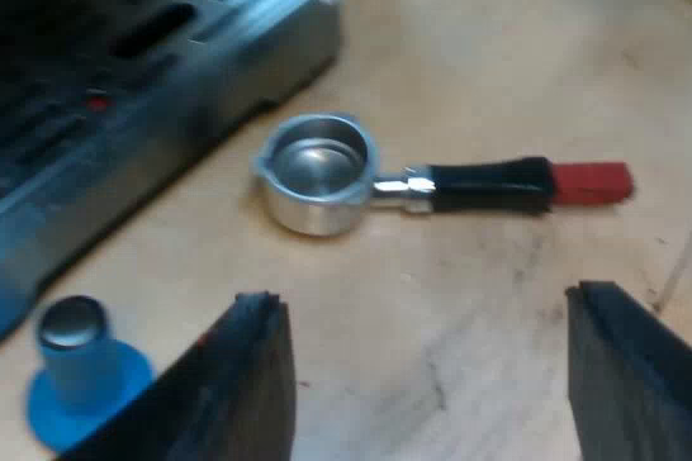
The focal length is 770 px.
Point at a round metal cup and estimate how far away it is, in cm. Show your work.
Pixel: (317, 164)
Edge pixels: (255, 174), (375, 174)
Span in pixels = 375 − 255 = 120 px
Real span ≈ 6.0 cm
Distance from the camera = focal length × real span / span in pixels = 770 × 6.0 / 120 = 38.5 cm
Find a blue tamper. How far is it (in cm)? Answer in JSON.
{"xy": [91, 375], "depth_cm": 29.0}
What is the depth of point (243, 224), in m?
0.406
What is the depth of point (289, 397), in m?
0.118
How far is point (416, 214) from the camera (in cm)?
42.9
